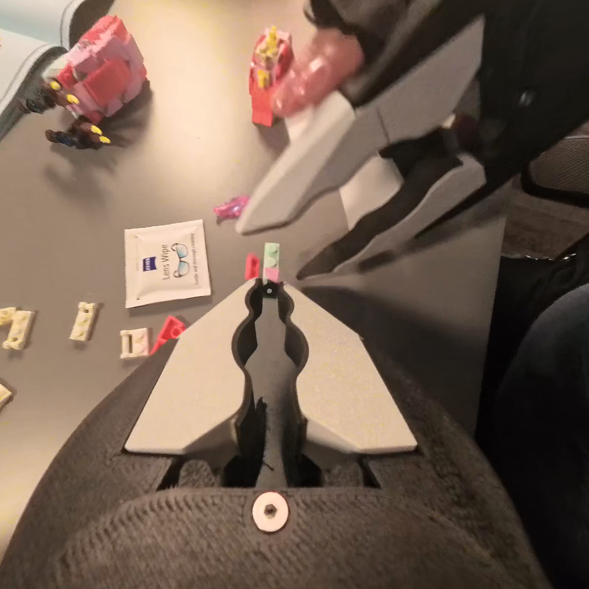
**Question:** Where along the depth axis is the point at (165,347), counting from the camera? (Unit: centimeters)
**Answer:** Looking through the camera, the point at (165,347) is about 8.9 cm away.

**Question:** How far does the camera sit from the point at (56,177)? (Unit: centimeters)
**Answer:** The z-distance from the camera to the point at (56,177) is 19.7 cm.

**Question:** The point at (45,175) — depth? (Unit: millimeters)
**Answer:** In camera coordinates, the point at (45,175) has a depth of 197 mm.

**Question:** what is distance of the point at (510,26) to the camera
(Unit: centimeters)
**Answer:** The distance between the lens and the point at (510,26) is 9.7 cm.

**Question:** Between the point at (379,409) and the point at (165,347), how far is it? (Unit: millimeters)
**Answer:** Straight-line distance, the point at (165,347) to the point at (379,409): 65 mm.

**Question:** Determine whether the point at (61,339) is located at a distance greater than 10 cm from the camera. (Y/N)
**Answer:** Y.

